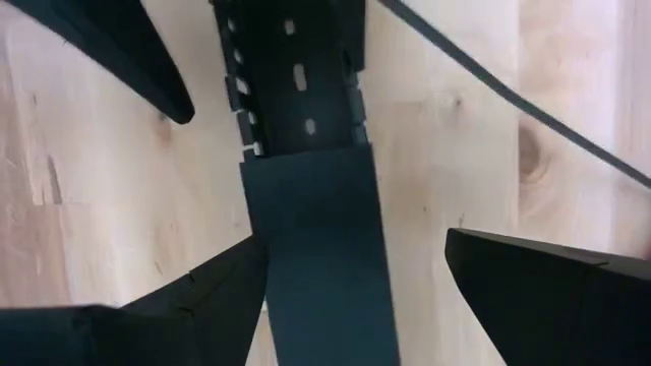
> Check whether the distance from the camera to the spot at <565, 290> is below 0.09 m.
yes
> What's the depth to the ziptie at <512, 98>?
I'd estimate 0.163 m.
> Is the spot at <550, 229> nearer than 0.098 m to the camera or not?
no
